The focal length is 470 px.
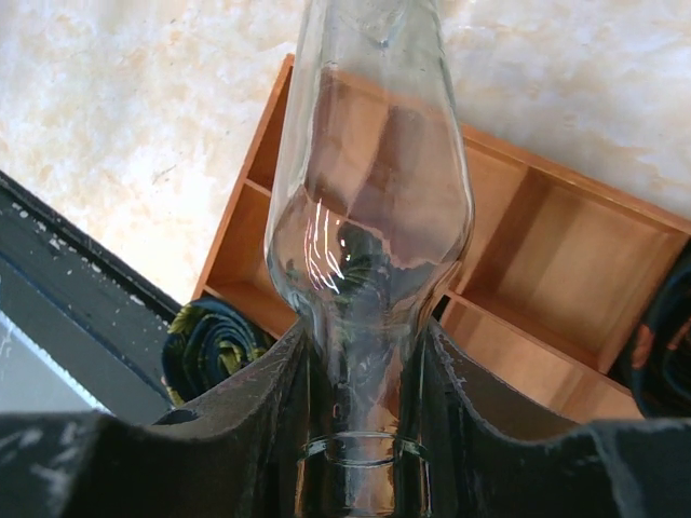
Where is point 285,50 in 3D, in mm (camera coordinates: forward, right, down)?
(367, -46, -162)

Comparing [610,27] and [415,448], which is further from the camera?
[610,27]

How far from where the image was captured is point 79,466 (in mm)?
35

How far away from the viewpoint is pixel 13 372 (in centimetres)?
53.7

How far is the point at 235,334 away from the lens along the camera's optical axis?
13.44 inches

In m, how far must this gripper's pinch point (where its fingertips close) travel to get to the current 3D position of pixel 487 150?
0.171

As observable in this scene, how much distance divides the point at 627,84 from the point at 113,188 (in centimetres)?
43.7

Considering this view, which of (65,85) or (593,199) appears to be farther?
(65,85)

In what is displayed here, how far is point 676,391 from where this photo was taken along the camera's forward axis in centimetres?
20.3

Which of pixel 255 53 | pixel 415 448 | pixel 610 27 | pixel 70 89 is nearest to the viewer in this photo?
pixel 415 448

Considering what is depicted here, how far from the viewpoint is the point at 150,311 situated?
1.455ft

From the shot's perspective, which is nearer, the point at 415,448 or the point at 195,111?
the point at 415,448

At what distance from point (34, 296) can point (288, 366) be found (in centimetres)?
52.0

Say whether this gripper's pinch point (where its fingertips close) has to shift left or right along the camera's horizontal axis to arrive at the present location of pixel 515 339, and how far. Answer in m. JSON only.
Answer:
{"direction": "right", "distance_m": 0.101}

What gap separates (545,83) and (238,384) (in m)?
0.273

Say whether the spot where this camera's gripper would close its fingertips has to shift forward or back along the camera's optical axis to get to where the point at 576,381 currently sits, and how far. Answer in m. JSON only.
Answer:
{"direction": "forward", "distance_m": 0.124}

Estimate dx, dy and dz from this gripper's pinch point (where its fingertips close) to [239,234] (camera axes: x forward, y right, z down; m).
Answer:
(0.202, -0.085, -0.039)

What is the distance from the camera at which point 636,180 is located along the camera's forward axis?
25.9 centimetres

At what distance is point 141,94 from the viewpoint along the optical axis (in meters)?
0.440

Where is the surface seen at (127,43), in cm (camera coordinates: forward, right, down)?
(44.6, -20.0, -19.9)

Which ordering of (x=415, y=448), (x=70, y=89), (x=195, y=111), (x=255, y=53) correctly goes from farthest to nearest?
(x=70, y=89) > (x=195, y=111) > (x=255, y=53) > (x=415, y=448)

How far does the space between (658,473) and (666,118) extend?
29.0 cm

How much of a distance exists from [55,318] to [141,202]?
0.168 meters

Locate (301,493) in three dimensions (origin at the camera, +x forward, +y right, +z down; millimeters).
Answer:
(110, -10, 55)

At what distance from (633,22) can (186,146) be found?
1.136 feet

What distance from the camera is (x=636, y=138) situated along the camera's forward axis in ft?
0.847

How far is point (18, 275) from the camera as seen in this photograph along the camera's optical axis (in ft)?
1.726
